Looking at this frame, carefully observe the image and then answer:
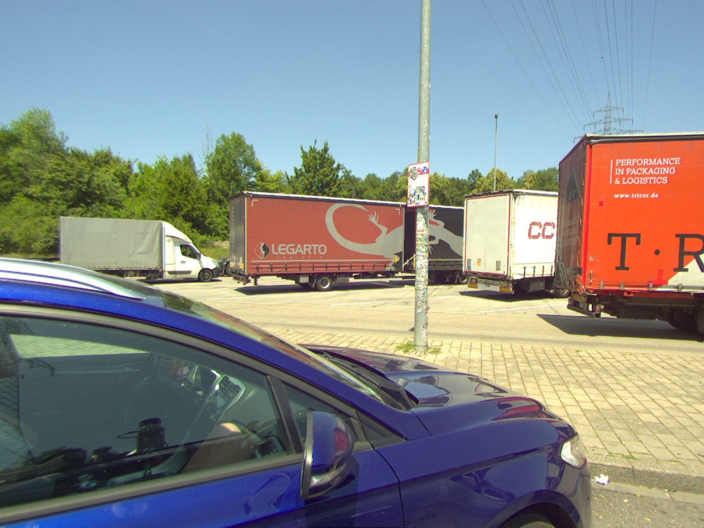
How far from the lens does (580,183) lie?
884 cm

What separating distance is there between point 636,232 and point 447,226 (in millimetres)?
13947

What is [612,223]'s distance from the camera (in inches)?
343

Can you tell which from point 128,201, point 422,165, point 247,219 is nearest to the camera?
point 422,165

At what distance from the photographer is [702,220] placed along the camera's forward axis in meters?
8.34

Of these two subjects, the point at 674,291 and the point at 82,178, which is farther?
the point at 82,178

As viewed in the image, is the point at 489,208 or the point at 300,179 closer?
the point at 489,208

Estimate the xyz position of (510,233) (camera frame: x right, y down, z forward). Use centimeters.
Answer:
(580, -106, 1572)

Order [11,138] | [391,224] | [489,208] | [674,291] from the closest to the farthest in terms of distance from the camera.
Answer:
[674,291] < [489,208] < [391,224] < [11,138]

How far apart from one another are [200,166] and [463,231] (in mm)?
35904

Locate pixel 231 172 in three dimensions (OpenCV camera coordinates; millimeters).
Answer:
(-11281, -8248, 40977)

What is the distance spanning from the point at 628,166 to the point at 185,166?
41762mm

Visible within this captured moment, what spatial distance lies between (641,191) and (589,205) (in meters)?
0.99

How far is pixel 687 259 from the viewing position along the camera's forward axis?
8.40m

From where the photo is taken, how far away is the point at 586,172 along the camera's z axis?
8.81m

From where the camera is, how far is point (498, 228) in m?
16.0

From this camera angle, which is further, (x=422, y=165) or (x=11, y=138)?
(x=11, y=138)

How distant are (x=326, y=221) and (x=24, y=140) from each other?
120ft

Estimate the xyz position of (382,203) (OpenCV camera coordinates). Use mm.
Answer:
(1440, -2735, 20436)

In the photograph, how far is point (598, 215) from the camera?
877 cm

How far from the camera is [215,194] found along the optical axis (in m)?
44.5

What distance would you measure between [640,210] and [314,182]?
37525mm

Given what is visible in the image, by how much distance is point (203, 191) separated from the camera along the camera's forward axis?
4404 cm
